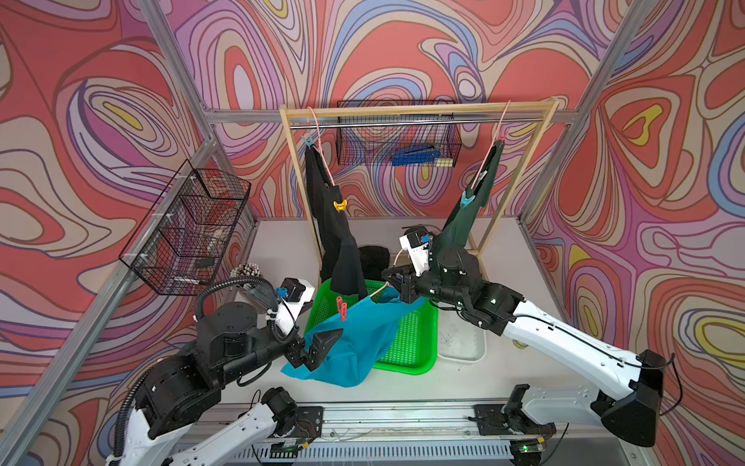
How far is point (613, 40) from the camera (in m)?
0.764
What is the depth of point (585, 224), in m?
0.904
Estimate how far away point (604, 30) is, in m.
0.758
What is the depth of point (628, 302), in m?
0.745
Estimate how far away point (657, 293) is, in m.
0.673
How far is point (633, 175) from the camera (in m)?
0.730
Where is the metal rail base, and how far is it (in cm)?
(375, 434), 74.3 cm
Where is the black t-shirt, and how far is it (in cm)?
(344, 266), 68.1 cm
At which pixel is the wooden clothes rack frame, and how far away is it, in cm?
(287, 112), 60.6 cm
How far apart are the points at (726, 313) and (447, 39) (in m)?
0.877
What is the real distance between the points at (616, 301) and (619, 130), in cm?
46.9
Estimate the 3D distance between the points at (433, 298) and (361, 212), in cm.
73.9
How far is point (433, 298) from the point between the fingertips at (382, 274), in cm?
14.4
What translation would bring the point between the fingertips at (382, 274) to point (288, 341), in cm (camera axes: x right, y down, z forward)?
-16.2, 9.2, -20.4
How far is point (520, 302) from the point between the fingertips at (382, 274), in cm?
29.8
